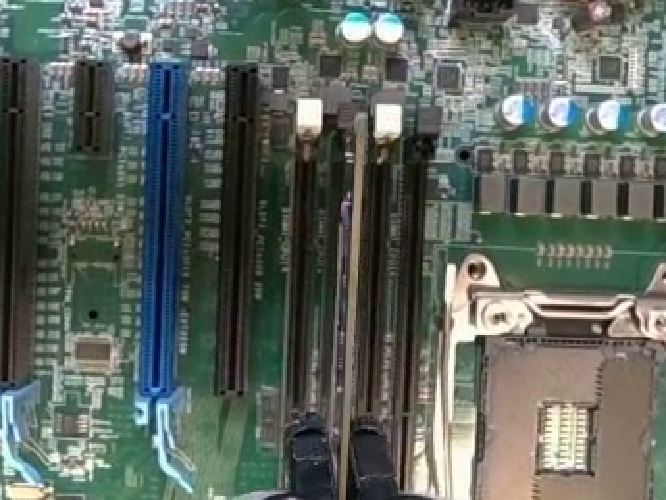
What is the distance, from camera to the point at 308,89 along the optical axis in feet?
0.692

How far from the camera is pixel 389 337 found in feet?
0.701

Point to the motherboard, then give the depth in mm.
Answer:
[101, 343], 208 mm

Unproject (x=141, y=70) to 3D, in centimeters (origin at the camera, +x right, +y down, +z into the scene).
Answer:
(-5.4, -5.0, 20.7)

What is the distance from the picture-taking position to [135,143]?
208 mm

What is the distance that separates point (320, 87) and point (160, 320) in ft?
0.255

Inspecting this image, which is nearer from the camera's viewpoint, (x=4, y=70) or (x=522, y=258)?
(x=4, y=70)

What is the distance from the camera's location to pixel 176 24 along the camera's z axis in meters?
0.207

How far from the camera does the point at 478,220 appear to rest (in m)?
0.217

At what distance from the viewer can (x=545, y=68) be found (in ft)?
0.713

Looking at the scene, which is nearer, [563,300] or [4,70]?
[4,70]

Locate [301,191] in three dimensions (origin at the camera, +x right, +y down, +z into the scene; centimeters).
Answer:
(-0.9, -1.6, 20.8)

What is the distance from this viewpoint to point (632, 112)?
0.220m

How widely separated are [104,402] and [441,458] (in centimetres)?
9.6

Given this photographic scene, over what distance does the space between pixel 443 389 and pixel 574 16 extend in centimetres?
11.1

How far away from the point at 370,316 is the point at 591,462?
0.076 meters

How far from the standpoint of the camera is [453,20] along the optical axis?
0.213 metres

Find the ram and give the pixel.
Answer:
[343, 285]
